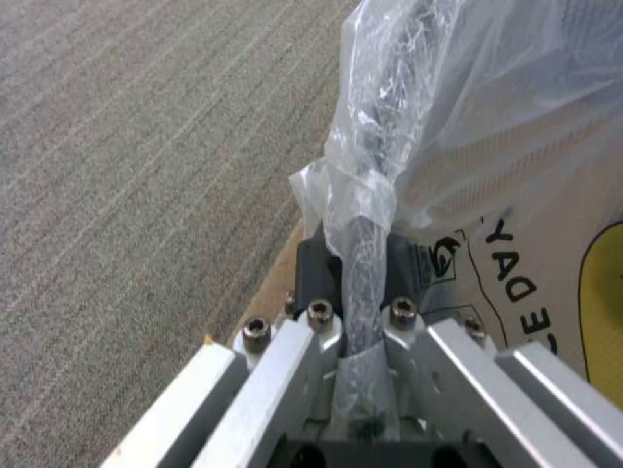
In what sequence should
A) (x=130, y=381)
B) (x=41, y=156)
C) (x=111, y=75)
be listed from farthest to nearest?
(x=111, y=75) → (x=41, y=156) → (x=130, y=381)

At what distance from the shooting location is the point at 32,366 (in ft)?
1.30

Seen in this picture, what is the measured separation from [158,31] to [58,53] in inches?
7.80

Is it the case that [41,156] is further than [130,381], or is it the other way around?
[41,156]

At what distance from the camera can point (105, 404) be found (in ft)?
1.25

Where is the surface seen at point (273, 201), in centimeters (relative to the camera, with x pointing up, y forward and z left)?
(4.2, 52.3, 6.4)

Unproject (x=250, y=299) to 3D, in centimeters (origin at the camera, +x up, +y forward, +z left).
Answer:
(-6.7, 44.9, 8.7)

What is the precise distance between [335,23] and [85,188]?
57.5 cm

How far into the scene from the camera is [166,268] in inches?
18.22

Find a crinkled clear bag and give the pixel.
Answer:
[415, 130]

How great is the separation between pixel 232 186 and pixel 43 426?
335mm

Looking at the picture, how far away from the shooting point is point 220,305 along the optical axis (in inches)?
17.42

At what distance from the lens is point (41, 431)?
36.7 cm

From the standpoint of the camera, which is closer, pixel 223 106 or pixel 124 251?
pixel 124 251

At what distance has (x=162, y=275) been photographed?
0.46 metres

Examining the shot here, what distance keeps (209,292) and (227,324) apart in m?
0.05

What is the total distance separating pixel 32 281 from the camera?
1.453 ft

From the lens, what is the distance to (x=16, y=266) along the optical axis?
450 mm
